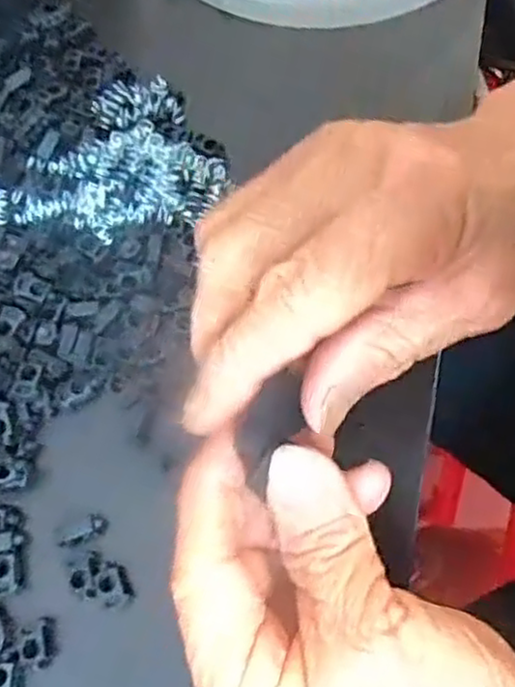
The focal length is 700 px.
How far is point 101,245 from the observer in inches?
11.66

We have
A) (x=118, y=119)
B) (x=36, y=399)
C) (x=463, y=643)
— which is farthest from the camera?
(x=118, y=119)

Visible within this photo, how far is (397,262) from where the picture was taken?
6.49 inches

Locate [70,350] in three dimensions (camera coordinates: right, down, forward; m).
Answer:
(-0.072, 0.001, 0.290)

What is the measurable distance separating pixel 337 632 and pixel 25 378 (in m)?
0.166

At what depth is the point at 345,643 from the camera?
0.165 m

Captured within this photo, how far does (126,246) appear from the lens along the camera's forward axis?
0.297m

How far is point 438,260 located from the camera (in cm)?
17.0

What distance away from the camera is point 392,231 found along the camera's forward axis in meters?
0.162

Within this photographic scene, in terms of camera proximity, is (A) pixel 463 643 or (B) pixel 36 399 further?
(B) pixel 36 399

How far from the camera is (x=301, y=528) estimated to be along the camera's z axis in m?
0.190

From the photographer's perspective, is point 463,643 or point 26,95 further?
point 26,95

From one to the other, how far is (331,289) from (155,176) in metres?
0.163

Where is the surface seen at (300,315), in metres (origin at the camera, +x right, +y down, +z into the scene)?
(0.011, -0.007, 0.169)

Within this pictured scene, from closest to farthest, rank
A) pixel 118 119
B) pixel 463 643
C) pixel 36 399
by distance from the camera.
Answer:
pixel 463 643, pixel 36 399, pixel 118 119

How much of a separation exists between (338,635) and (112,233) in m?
0.189

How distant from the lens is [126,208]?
300 millimetres

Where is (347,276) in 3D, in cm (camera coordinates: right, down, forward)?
(2.2, -1.6, 16.4)

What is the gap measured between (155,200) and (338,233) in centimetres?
15.3

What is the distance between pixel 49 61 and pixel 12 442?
7.05 inches

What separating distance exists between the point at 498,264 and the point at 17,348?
0.191 meters

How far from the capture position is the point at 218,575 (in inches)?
7.03
